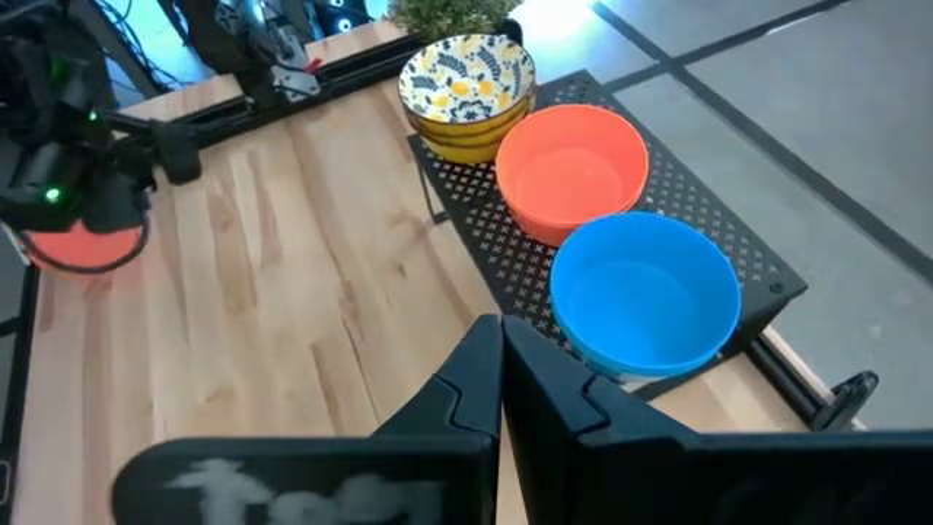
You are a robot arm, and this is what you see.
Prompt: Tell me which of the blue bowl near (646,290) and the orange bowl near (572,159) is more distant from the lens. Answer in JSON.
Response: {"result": "orange bowl"}

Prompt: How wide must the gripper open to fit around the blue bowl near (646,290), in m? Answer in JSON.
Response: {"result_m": 0.118}

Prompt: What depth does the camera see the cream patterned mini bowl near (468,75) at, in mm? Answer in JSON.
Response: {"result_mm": 461}

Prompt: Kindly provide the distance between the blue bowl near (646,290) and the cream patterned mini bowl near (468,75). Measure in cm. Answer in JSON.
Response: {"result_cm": 26.5}

